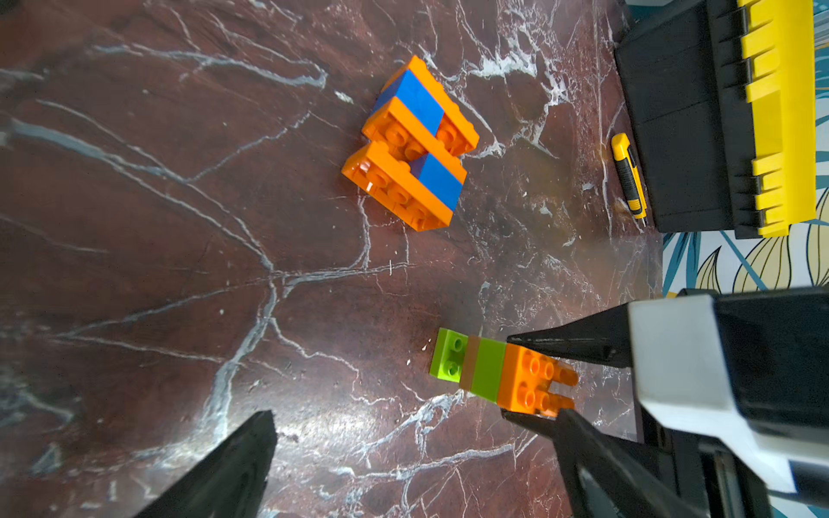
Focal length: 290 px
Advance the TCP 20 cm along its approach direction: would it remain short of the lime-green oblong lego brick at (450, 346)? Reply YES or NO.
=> NO.
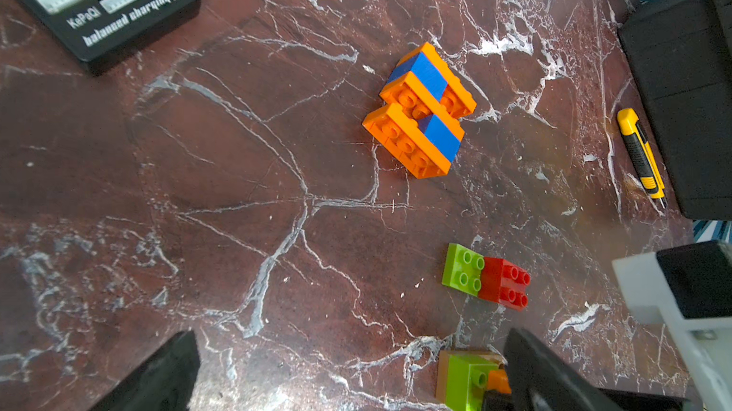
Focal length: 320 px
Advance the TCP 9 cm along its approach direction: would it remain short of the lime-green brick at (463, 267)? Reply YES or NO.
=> YES.
